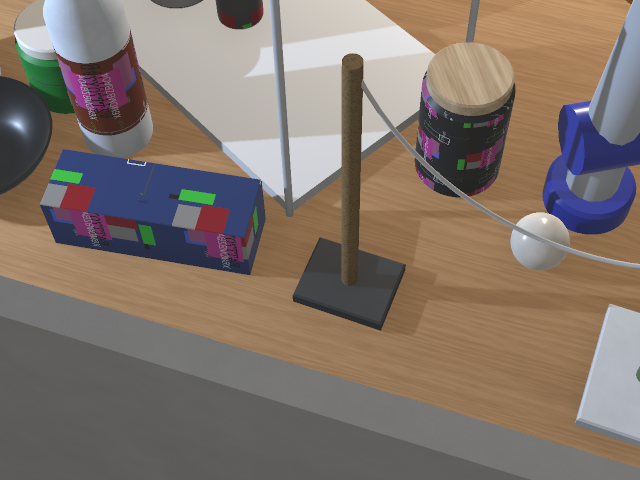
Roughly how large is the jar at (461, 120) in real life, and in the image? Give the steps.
Actual span: about 14.2 cm
Endpoints: (449, 181), (478, 43)
Apparent span = sqrt((478 - 449)^2 + (181 - 43)^2) = 141 px
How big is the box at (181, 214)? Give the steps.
Actual span: about 21.3 cm
Endpoints: (45, 192), (262, 228)
Apparent span = sqrt((262 - 45)^2 + (228 - 192)^2) = 220 px
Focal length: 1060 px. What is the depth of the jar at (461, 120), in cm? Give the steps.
Distance = focal length * actual span / apparent span = 1060 * 14.2 / 141 = 106.8 cm
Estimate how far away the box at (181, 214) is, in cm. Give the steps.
Distance = focal length * actual span / apparent span = 1060 * 21.3 / 220 = 102.6 cm
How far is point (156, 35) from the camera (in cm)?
120.6
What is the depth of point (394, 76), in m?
1.17
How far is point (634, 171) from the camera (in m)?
1.11
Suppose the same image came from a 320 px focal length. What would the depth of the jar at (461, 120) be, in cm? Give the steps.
Distance = focal length * actual span / apparent span = 320 * 14.2 / 141 = 32.2 cm
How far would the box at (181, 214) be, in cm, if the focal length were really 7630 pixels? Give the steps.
Distance = focal length * actual span / apparent span = 7630 * 21.3 / 220 = 738.7 cm
